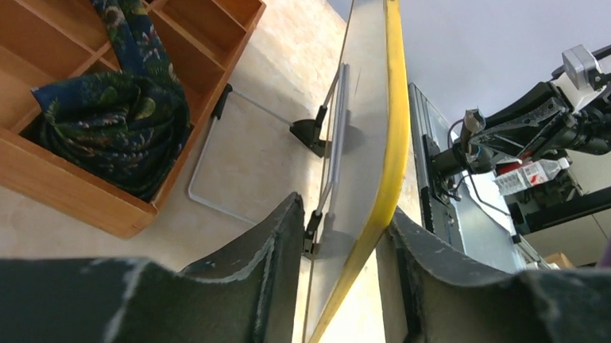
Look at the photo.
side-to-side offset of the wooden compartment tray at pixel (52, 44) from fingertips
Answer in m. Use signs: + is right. -0.203
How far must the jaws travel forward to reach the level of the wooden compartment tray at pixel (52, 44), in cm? 13.4
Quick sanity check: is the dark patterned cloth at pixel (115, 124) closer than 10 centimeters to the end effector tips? nope
